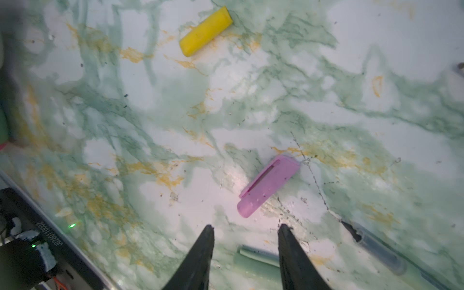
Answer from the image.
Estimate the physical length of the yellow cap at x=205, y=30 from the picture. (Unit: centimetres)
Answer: 4.2 cm.
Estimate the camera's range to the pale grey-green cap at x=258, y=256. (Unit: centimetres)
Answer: 13.8 cm.
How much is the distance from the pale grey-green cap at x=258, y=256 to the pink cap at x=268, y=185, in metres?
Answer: 0.064 m.
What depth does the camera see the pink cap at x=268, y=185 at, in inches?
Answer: 4.7 in.
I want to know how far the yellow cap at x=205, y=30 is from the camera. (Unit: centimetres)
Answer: 11.7 cm.
